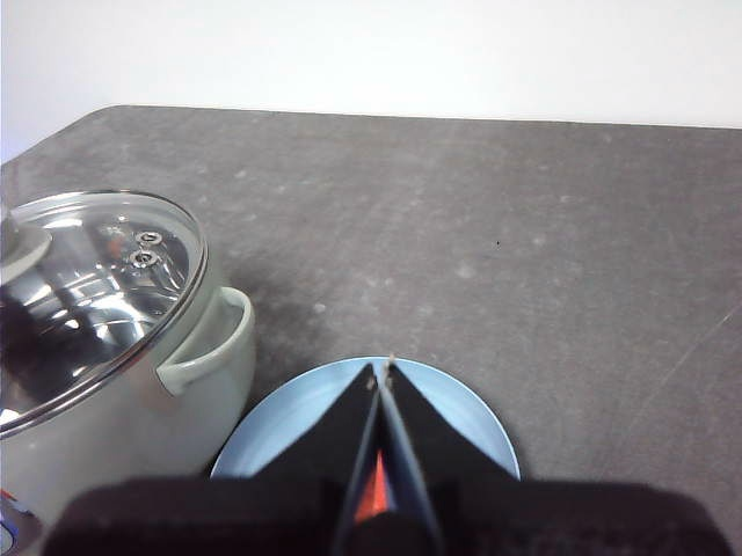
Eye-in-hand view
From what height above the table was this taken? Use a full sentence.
The lens's height over the table is 33.6 cm.
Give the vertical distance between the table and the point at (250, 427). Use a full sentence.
The point at (250, 427) is 2.1 cm above the table.
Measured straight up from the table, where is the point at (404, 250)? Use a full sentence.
Relative to the table, the height of the point at (404, 250) is 0.0 cm.
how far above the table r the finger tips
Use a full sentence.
The fingertips are 23.0 cm off the table.
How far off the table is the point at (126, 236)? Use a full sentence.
Relative to the table, the height of the point at (126, 236) is 11.2 cm.
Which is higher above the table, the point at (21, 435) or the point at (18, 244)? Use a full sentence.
The one that's higher is the point at (18, 244).
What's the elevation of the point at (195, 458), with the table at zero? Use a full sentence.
Measured up from the table, the point at (195, 458) is at 4.1 cm.
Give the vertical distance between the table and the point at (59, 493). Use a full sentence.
The point at (59, 493) is 8.5 cm above the table.
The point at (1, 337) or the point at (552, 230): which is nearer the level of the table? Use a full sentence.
Of the point at (1, 337) and the point at (552, 230), the point at (552, 230) is lower.
